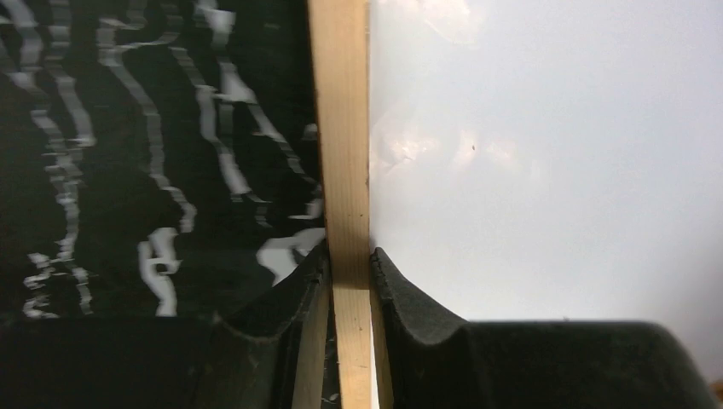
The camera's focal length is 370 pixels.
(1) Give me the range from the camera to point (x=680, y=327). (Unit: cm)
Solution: 23.0 cm
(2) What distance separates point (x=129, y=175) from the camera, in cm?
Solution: 12.6 cm
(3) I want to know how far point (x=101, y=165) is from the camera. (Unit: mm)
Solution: 122 mm
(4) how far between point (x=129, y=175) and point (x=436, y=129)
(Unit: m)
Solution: 0.109 m
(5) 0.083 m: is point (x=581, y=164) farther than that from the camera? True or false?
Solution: true
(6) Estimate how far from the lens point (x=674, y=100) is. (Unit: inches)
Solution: 5.6 in
